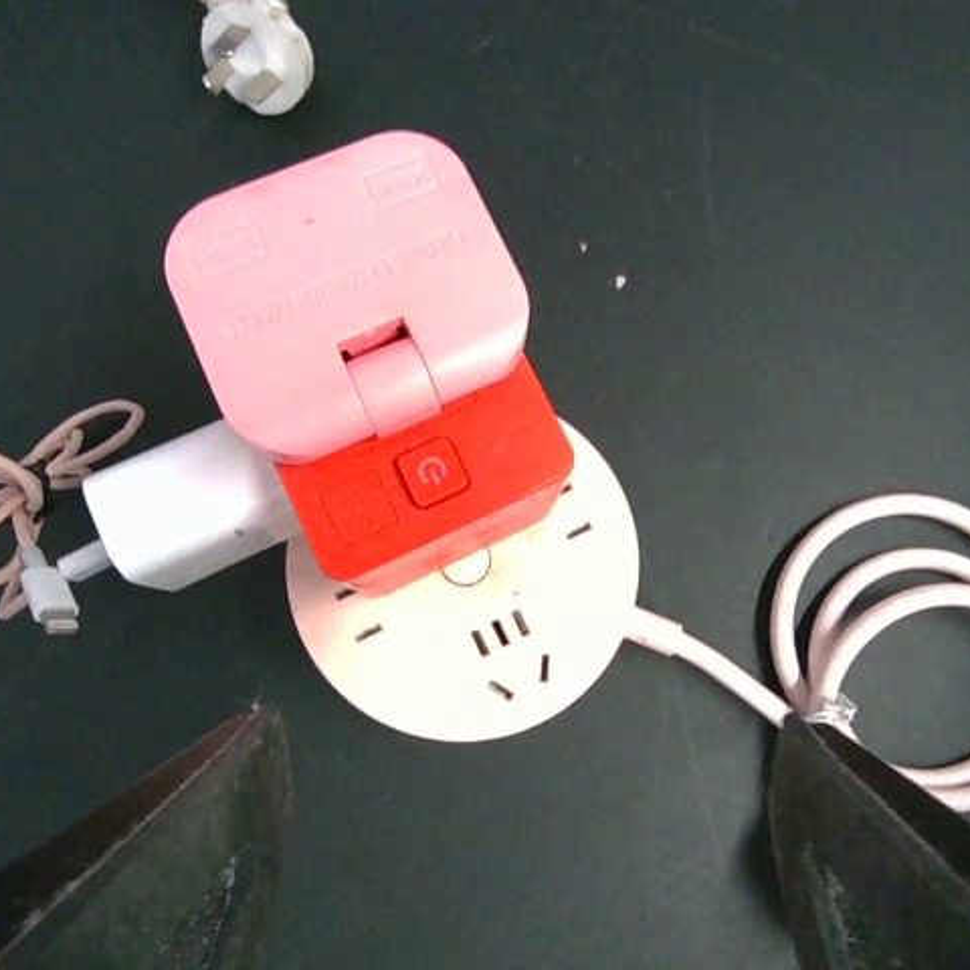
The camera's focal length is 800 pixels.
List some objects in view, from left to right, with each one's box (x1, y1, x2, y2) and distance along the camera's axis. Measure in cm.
1. white power plug: [200, 0, 313, 115]; 24.9 cm
2. red plug adapter: [277, 358, 574, 594]; 16.5 cm
3. round white power strip: [287, 424, 639, 742]; 22.3 cm

